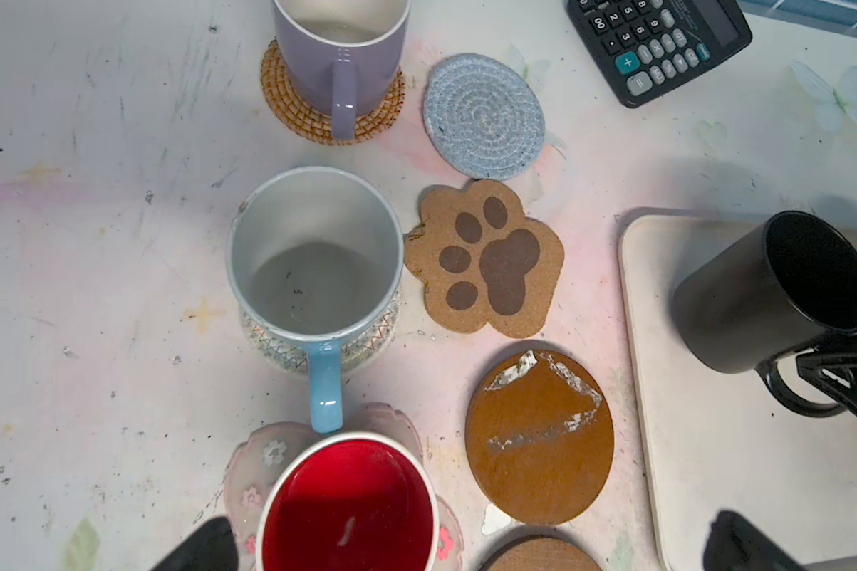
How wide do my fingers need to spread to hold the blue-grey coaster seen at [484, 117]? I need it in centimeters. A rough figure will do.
11
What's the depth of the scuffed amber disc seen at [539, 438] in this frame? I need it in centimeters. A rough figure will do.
34
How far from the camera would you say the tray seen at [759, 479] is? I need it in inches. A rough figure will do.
15
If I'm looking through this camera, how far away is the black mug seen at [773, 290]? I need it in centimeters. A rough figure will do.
30
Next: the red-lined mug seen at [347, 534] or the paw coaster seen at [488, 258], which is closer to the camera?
red-lined mug
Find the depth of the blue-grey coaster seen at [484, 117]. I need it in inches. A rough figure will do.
16
